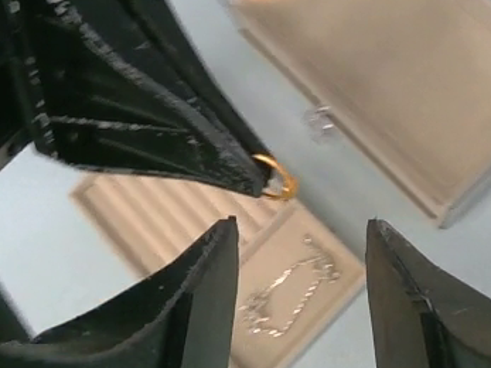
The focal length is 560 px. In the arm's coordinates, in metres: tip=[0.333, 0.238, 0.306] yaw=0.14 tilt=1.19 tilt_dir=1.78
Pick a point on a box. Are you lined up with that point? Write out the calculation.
Box: pixel (418, 53)
Going straight down, the gripper lands at: (377, 295)
Error right in the picture ≈ 0.042 m
Error up in the picture ≈ 0.173 m
Picture right, in the arm's axes = (cos(yaw), sin(yaw)) = (cos(0.14), sin(0.14)) = (0.990, 0.140)
Picture up, in the arm's axes = (-sin(yaw), cos(yaw)) = (-0.140, 0.990)
Move = error right · picture right + error up · picture up = 0.042 · (0.990, 0.140) + 0.173 · (-0.140, 0.990) = (0.017, 0.177) m
New position = tip + move = (0.333, 0.238) + (0.017, 0.177) = (0.350, 0.415) m
Length of the move = √(0.017² + 0.177²) = 0.178 m
Lined up (within 0.02 m)? 0.178 ≥ 0.02, so no
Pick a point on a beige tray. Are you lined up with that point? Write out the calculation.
Beige tray: pixel (150, 218)
Going straight down, the gripper lands at: (377, 295)
Error right in the picture ≈ -0.183 m
Error up in the picture ≈ 0.064 m
Picture right, in the arm's axes = (cos(yaw), sin(yaw)) = (cos(0.14), sin(0.14)) = (0.990, 0.140)
Picture up, in the arm's axes = (-sin(yaw), cos(yaw)) = (-0.140, 0.990)
Move = error right · picture right + error up · picture up = -0.183 · (0.990, 0.140) + 0.064 · (-0.140, 0.990) = (-0.190, 0.038) m
New position = tip + move = (0.333, 0.238) + (-0.190, 0.038) = (0.143, 0.276) m
Length of the move = √((-0.190)² + 0.038²) = 0.194 m
Lined up (within 0.02 m)? 0.194 ≥ 0.02, so no
